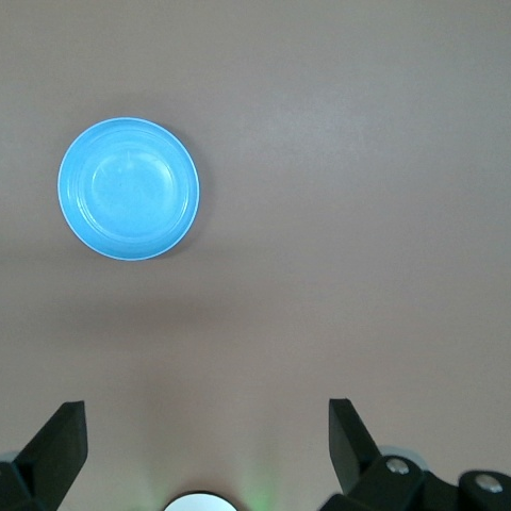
I need the width of the blue plate. Answer in a sentence. -> The breadth of the blue plate is about 19.6 cm.
